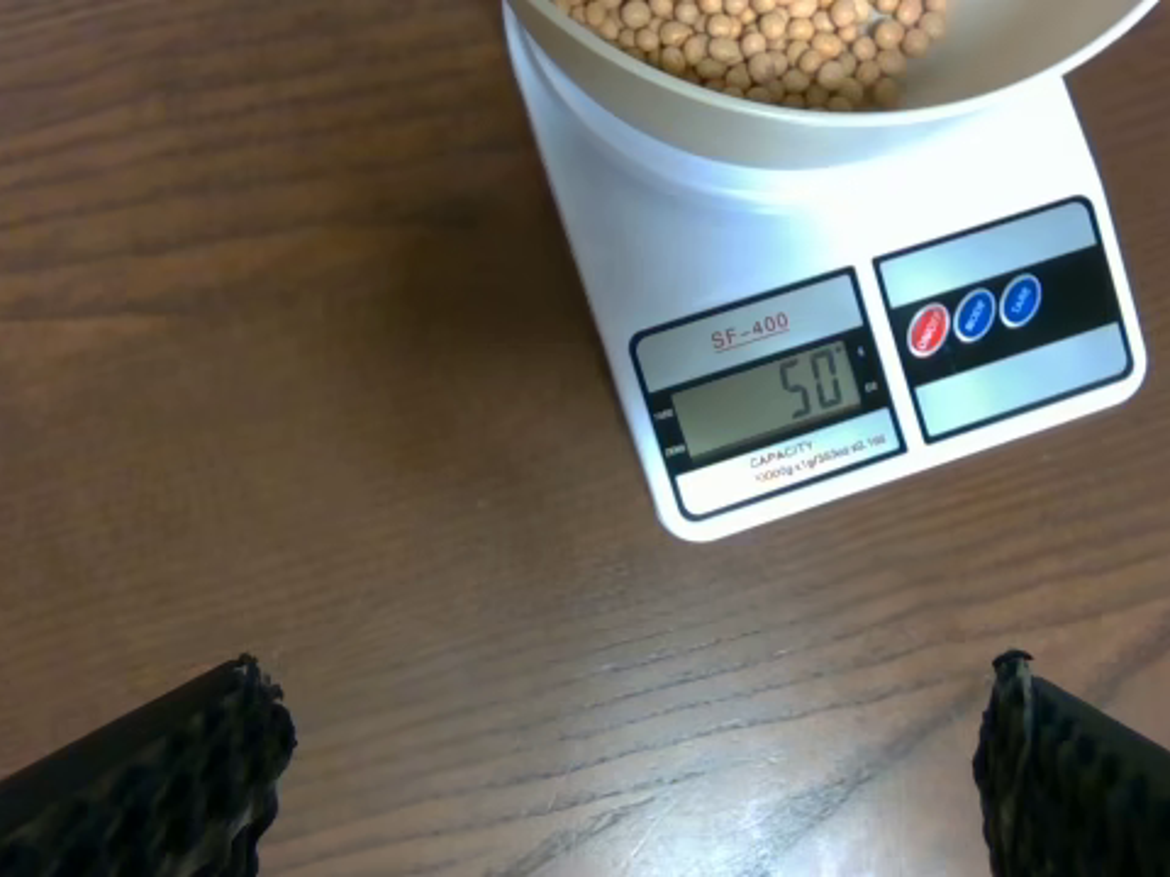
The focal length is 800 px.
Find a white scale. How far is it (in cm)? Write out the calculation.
Location: (868, 317)
Edge pixels: (584, 282), (1078, 122)
Apparent size = sqrt((1078 - 584)^2 + (282 - 122)^2) = 519 px
True size ≈ 15.1 cm
Distance from the camera = focal length * true size / apparent size = 800 * 15.1 / 519 = 23.3 cm
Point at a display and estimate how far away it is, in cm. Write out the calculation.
Location: (793, 390)
Edge pixels: (682, 429), (851, 372)
Apparent size = sqrt((851 - 682)^2 + (429 - 372)^2) = 178 px
True size ≈ 5.1 cm
Distance from the camera = focal length * true size / apparent size = 800 * 5.1 / 178 = 22.9 cm
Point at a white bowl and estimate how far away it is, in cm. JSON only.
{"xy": [749, 135], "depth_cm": 15.5}
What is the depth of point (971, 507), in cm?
24.1
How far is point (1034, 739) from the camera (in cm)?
9.1
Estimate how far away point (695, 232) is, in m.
0.22
